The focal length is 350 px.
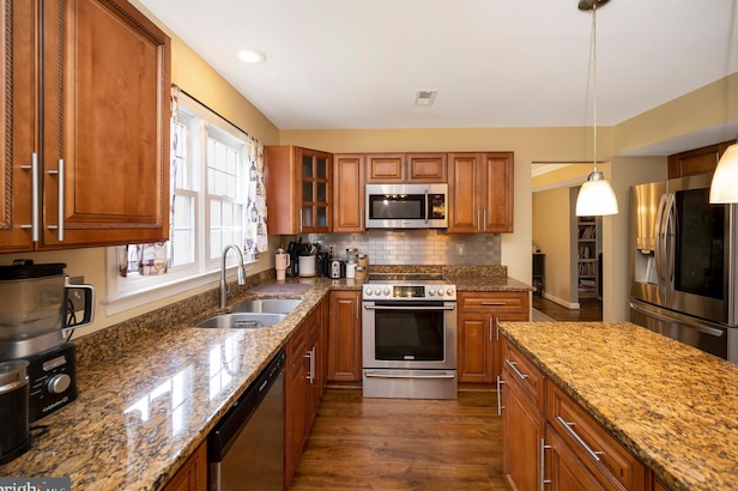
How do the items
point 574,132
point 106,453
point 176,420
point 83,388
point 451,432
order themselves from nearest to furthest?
point 106,453 < point 176,420 < point 83,388 < point 451,432 < point 574,132

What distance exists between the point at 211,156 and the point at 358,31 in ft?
4.50

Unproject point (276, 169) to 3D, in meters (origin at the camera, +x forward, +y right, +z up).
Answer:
(3.22, -0.85, 0.70)

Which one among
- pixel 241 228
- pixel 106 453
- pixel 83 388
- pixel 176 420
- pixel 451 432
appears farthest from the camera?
pixel 241 228

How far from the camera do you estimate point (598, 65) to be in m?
2.29

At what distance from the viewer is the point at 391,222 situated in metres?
3.44

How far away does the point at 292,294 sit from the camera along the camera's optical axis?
8.90ft

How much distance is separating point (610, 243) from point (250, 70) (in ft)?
11.8

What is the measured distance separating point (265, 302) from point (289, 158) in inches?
53.2

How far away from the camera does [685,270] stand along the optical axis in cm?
269

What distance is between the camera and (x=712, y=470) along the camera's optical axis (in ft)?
2.35

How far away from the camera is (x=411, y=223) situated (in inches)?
135

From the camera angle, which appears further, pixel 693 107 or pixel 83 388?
pixel 693 107

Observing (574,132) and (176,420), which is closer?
(176,420)

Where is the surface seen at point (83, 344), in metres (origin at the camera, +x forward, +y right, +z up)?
(1.33, -1.08, -0.37)

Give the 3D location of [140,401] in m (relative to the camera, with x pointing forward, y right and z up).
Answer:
(1.04, -0.68, -0.47)

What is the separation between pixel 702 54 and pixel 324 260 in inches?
127

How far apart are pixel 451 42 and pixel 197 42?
148cm

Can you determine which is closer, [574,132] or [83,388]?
[83,388]

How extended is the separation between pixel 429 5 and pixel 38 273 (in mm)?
1903

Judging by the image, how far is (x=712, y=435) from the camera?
2.74 feet

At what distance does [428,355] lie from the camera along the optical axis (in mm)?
3012

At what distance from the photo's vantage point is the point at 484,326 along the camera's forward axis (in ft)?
10.0
